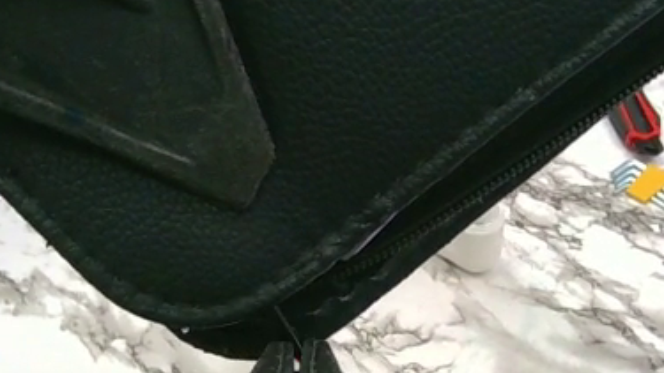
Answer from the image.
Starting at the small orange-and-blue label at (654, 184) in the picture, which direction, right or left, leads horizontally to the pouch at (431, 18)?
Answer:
Left.
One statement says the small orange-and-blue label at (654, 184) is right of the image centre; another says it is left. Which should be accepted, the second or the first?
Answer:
The first.
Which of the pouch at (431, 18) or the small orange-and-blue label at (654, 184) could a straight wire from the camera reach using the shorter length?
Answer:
The pouch.
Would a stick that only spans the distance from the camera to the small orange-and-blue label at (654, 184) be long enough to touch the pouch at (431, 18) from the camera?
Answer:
Yes.
